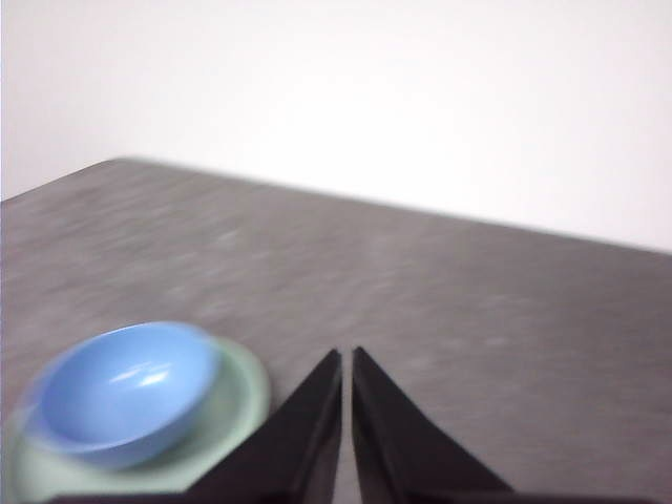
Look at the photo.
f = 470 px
how much further is the spot at [285, 168] than the spot at [498, 160] from the cam
Answer:
about 154 millimetres
Tell me whether the bowl at [121, 392] is closer to the camera than the spot at [195, 244].
Answer:
yes
How far is the spot at [68, 363] from where the picture was taken?
Answer:
about 401 millimetres
What's the camera depth reading for the spot at [230, 205]?
Answer:
about 798 millimetres
For this image, determine the depth of the spot at [11, 338].
Answer:
about 513 millimetres
How far off is the spot at [47, 67] from whoever took this picture?
Answer:
about 947 millimetres
